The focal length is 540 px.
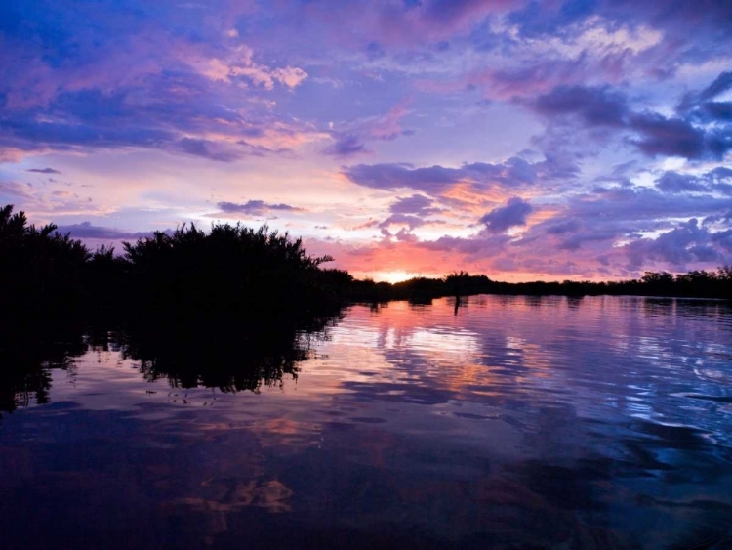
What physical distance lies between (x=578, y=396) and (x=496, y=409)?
6.98 ft

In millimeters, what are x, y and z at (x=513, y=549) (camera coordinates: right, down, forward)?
(1092, 2025, 3980)

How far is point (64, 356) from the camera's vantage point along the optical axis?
40.6 feet

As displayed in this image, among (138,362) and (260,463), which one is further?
(138,362)

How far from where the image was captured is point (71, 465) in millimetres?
5367

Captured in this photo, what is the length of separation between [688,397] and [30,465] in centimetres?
1025

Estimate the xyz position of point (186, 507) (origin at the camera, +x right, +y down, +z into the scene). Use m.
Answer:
(-1.49, 1.93, 4.48)

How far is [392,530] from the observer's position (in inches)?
166

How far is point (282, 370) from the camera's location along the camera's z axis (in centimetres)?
1121

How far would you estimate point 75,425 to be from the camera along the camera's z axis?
22.3 feet

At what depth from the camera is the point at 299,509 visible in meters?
4.49

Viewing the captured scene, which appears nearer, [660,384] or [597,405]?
[597,405]

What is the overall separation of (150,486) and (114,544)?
3.41ft

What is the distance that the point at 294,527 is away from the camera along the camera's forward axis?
4203mm

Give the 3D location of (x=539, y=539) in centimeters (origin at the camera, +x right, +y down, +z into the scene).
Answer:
(133, 203, 414)

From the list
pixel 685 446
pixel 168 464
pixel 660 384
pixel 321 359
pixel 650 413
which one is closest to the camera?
pixel 168 464

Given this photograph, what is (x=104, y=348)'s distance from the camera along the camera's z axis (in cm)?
1398

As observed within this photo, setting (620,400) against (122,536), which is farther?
(620,400)

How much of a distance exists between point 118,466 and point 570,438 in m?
5.30

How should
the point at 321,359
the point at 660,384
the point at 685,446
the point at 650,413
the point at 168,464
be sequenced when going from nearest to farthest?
the point at 168,464 < the point at 685,446 < the point at 650,413 < the point at 660,384 < the point at 321,359

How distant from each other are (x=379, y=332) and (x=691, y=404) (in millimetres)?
12482

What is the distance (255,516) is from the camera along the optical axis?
435 cm

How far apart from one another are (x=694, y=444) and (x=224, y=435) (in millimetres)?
5886
